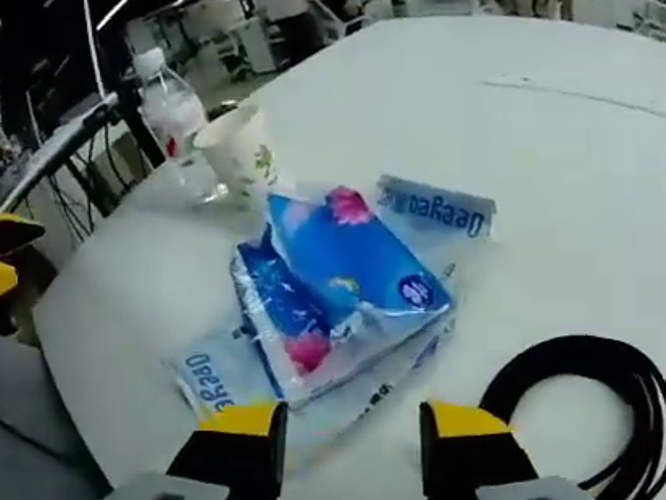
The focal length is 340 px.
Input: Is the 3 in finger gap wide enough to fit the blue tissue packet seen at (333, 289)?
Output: nope
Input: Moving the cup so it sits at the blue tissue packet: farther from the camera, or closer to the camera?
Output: closer
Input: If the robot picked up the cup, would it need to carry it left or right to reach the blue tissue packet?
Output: right
